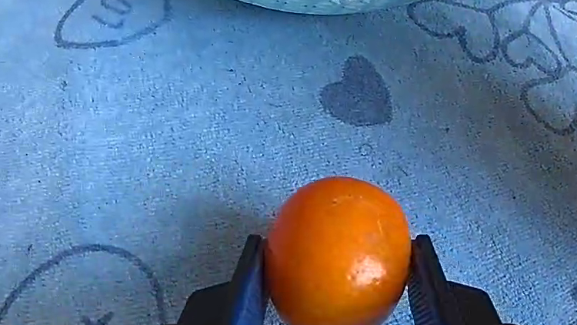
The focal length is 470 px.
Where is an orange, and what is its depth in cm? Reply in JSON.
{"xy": [338, 250], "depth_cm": 10.3}
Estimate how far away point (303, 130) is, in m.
0.180
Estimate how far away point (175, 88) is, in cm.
18.2
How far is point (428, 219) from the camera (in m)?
0.164
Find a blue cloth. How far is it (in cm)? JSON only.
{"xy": [0, 139], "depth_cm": 15.1}
